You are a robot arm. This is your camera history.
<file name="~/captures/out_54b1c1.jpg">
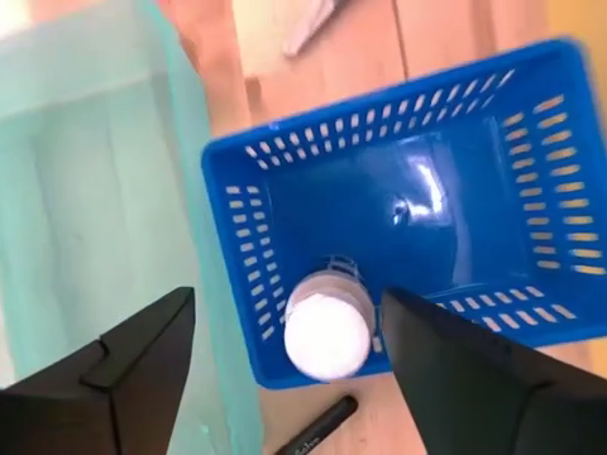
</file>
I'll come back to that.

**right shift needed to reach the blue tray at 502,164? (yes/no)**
yes

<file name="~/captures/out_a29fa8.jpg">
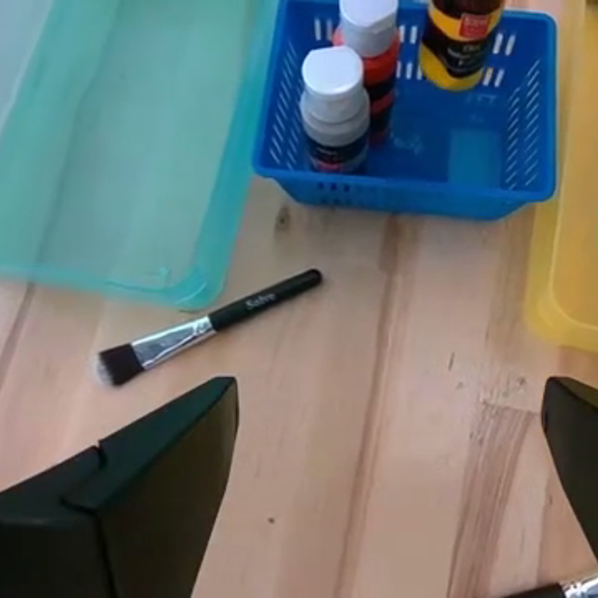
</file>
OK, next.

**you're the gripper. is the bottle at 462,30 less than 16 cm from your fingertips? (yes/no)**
no

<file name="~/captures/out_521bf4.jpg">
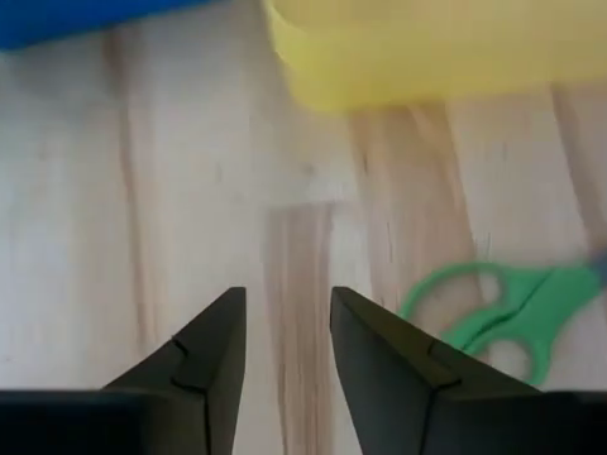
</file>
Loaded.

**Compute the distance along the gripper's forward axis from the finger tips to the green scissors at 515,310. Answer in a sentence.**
Projected onto the approach axis, the distance from the fingertips to the green scissors at 515,310 comes to 4.7 cm.

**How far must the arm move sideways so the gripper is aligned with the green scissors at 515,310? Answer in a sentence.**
The arm's lateral step to align the jaws with the green scissors at 515,310 is 9.5 cm to the right.

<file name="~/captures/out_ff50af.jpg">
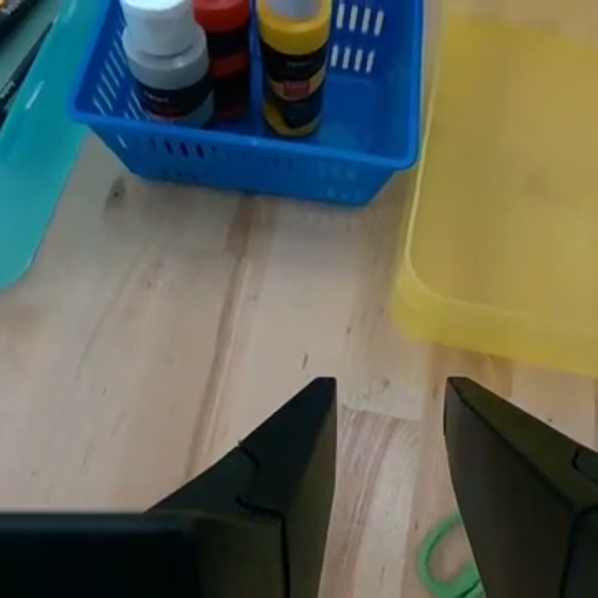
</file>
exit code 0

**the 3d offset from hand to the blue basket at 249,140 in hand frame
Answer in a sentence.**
In the tool frame, the blue basket at 249,140 is offset from the fingertips by 5.2 cm to the left, 4.3 cm up and 14.4 cm forward.

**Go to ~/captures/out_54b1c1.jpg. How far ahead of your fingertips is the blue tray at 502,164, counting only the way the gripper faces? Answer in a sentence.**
Depth-wise, along the approach, the blue tray at 502,164 lies in front of the fingers by 10.8 cm.

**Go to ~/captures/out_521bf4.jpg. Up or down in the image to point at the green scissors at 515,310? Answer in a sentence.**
To face the green scissors at 515,310 head-on, the arm should shift in its camera frame down.

